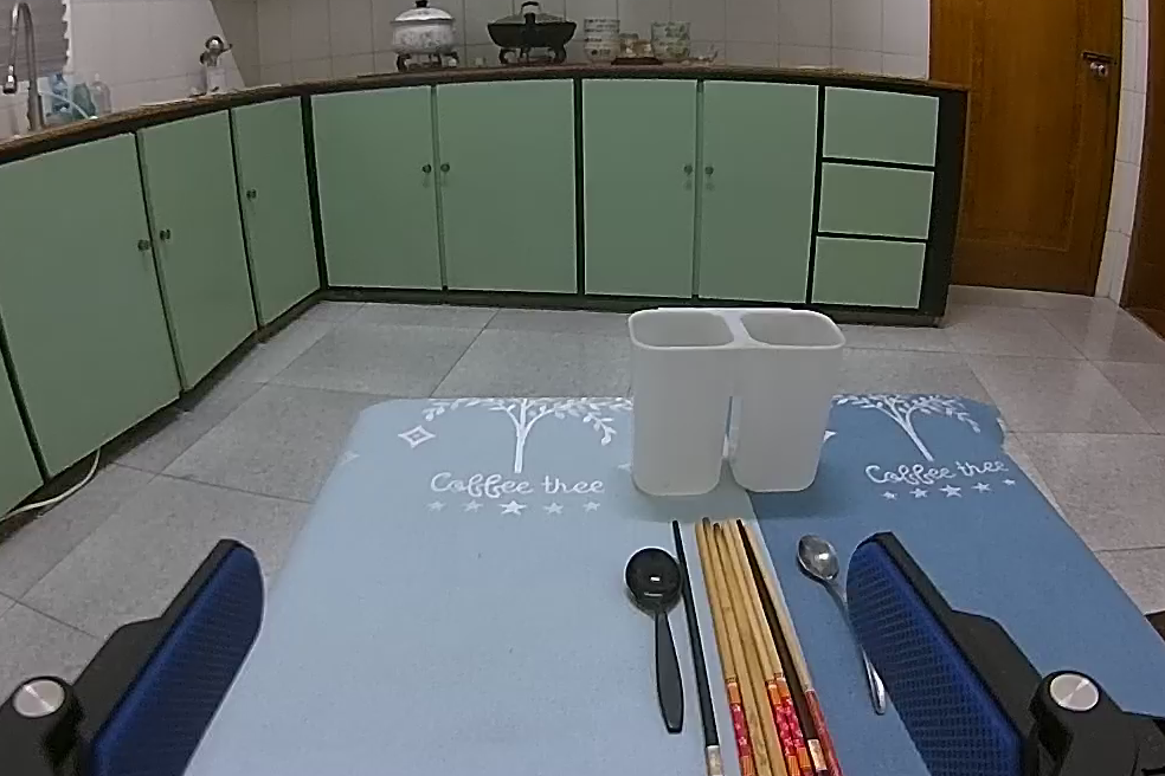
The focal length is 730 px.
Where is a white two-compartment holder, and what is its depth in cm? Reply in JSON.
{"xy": [708, 368], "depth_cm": 48.0}
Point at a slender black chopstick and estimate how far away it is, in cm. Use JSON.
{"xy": [715, 769], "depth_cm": 29.8}
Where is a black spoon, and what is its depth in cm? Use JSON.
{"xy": [649, 571], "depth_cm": 43.3}
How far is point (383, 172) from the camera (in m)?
2.345
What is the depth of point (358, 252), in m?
2.473
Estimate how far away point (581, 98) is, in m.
2.128
